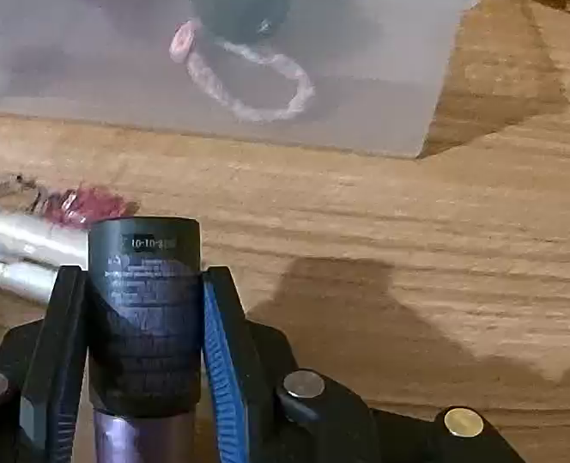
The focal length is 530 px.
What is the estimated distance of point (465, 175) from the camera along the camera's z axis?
0.200m

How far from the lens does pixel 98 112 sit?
207mm

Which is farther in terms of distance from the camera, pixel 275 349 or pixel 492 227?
pixel 492 227

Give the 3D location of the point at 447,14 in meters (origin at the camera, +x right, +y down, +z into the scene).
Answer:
(0.053, -0.062, 0.147)

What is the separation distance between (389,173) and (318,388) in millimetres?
132

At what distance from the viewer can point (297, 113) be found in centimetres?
19.3

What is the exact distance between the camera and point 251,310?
167 mm

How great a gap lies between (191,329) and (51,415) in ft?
0.129

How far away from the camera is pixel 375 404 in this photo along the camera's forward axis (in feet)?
0.493

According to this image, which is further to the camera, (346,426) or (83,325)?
(83,325)

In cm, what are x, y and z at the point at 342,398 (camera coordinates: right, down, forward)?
(1.0, 2.6, 8.0)

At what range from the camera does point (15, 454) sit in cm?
6.4

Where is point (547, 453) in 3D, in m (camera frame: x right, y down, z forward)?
(0.084, 0.068, 0.139)

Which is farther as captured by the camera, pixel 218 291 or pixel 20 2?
pixel 20 2

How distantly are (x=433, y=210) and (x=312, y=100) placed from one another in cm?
6.0

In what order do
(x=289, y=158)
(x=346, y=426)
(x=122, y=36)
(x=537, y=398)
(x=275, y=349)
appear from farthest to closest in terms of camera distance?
1. (x=289, y=158)
2. (x=122, y=36)
3. (x=537, y=398)
4. (x=275, y=349)
5. (x=346, y=426)

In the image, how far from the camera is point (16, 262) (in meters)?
0.161

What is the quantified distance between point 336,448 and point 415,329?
100mm

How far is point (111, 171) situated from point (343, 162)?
9.2cm

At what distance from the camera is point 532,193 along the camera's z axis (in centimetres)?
19.5

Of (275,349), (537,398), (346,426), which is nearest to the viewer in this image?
(346,426)

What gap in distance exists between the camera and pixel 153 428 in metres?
0.102

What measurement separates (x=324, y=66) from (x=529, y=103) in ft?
0.377
